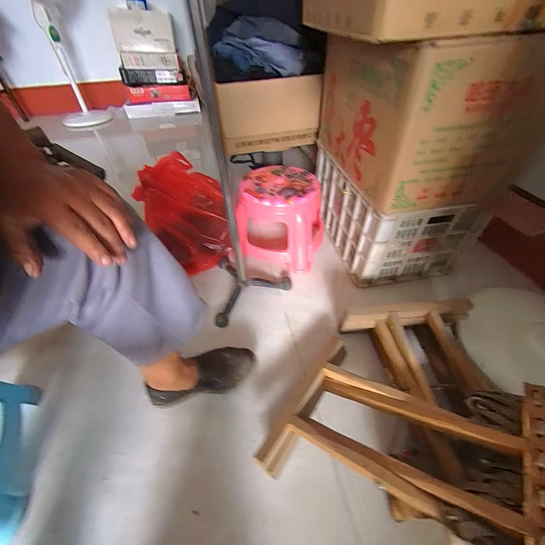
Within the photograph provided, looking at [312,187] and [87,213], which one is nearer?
[87,213]

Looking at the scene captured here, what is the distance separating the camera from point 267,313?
74.7 cm

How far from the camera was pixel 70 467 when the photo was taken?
1.673 feet

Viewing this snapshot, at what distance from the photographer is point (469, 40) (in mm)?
406

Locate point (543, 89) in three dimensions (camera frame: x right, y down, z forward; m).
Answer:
(0.506, -0.342, 0.472)

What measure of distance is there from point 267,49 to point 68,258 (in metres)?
0.934

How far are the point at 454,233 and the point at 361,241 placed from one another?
0.263 m

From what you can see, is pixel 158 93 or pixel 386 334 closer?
pixel 386 334

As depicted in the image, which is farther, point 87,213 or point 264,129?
point 264,129

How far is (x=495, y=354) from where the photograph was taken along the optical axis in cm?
70.1

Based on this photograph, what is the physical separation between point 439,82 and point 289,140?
0.649 m

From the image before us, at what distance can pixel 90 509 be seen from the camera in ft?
1.529

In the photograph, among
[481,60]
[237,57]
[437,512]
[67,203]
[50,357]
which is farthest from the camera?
[237,57]

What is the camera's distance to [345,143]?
733 millimetres

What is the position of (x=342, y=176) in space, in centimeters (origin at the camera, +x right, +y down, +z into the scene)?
(22.5, -30.8, 81.4)

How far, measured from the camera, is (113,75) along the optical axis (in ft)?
6.818

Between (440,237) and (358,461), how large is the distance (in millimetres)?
613

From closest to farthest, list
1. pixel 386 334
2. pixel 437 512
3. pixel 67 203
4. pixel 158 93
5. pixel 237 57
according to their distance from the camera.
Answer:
pixel 67 203, pixel 437 512, pixel 386 334, pixel 237 57, pixel 158 93

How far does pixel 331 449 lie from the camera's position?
1.403 feet

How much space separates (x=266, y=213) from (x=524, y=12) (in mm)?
588

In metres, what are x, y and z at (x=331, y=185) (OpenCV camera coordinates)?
(0.208, -0.308, 0.892)

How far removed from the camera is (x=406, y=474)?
0.370m

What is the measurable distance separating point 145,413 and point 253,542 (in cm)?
31.7
